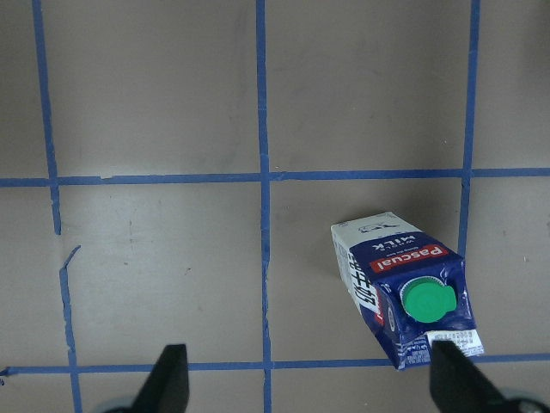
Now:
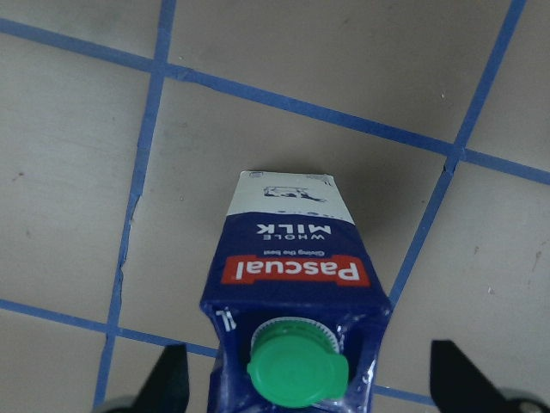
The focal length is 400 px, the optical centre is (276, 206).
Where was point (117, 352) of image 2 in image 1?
[274, 382]
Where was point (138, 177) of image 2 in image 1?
[265, 249]
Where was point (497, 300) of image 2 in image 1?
[533, 265]
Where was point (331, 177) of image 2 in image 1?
[390, 212]
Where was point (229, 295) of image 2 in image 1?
[382, 276]
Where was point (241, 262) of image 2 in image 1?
[378, 263]
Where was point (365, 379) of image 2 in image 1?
[464, 297]
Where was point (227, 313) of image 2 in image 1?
[385, 284]
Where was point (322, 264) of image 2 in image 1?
[420, 251]
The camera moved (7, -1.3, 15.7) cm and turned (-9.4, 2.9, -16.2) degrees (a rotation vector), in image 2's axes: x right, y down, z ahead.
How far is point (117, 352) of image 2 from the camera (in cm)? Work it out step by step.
Match in image 1: (274, 382)
Lens distortion: small
Without the rotation = (274, 382) rotated by (9.4, -2.9, 16.2) degrees = (217, 300)
Shift in x = 217 - 117 = 100 px
Pixels from centre = 217 - 276 = -59 px
Depth = (focal length · move right - pixels from centre · move ahead) / shift = (400 · 7 - (-59) · 15.7) / 100 = (2800 - (-926.3)) / 100 = 3726.3 / 100 = 37.3 cm
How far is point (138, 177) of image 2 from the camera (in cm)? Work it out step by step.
Match in image 1: (265, 249)
Lens distortion: small
Without the rotation = (265, 249) rotated by (9.4, -2.9, 16.2) degrees = (243, 176)
Shift in x = 243 - 138 = 105 px
Pixels from centre = 243 - 276 = -33 px
Depth = (focal length · move right - pixels from centre · move ahead) / shift = (400 · 7 - (-33) · 15.7) / 105 = (2800 - (-518.1)) / 105 = 3318.1 / 105 = 31.6 cm
